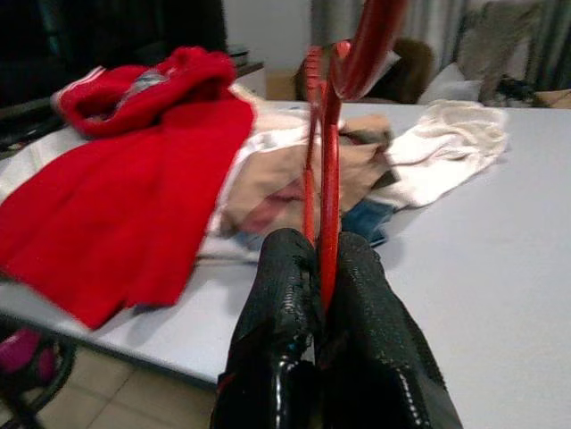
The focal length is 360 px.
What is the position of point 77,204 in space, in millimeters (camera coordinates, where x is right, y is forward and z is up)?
(-171, 300, 7)

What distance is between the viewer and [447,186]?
402mm

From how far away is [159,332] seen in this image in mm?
248

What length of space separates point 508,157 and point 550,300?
0.281 meters

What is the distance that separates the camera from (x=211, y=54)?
1.490 feet

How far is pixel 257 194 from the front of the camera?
0.267 m

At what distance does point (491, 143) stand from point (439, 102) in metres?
0.127

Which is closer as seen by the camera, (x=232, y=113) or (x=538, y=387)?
(x=538, y=387)

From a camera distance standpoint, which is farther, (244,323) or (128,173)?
(128,173)

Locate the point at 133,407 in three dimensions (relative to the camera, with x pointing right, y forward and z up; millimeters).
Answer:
(-402, 967, -520)

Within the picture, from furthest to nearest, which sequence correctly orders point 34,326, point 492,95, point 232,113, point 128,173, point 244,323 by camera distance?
point 492,95, point 232,113, point 128,173, point 34,326, point 244,323

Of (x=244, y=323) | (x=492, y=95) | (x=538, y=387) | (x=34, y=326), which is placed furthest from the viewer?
(x=492, y=95)

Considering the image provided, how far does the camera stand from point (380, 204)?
322 mm

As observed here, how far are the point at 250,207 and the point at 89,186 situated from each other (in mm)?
154

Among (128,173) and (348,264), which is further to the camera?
(128,173)

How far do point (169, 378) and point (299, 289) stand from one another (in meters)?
0.194

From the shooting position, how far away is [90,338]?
24.5 cm

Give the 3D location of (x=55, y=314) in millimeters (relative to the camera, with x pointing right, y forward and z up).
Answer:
(-166, 263, -74)

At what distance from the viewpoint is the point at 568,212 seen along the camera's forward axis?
0.348m

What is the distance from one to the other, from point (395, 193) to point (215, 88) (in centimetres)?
26.1

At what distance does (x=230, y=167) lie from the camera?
33.9 cm

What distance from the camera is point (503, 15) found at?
123.3 centimetres

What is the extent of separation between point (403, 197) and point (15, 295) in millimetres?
342
